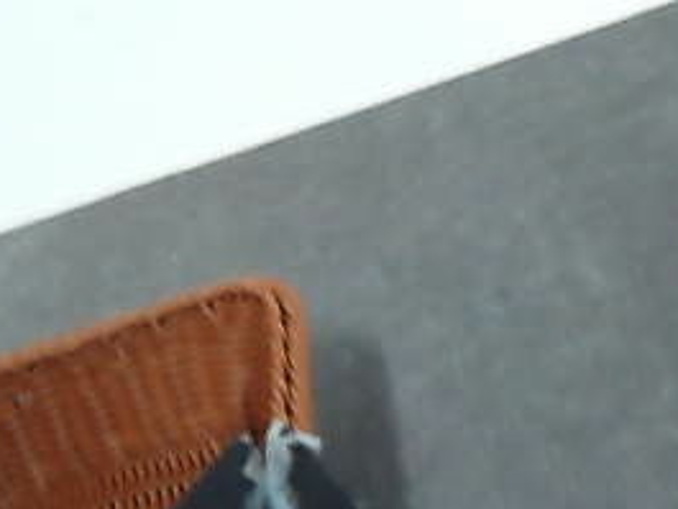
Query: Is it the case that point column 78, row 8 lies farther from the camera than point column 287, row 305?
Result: Yes.
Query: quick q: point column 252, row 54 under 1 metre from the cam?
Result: Yes.
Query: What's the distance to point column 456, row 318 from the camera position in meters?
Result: 0.539 metres, roughly.
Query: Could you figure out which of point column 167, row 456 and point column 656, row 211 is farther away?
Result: Probably point column 656, row 211.
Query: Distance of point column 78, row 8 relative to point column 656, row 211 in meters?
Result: Roughly 0.390 metres in a straight line.
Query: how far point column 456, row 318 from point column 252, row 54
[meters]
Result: Roughly 0.299 metres in a straight line.
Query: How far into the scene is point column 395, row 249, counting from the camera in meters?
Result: Approximately 0.611 metres.
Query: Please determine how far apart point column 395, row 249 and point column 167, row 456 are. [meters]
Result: approx 0.185 metres
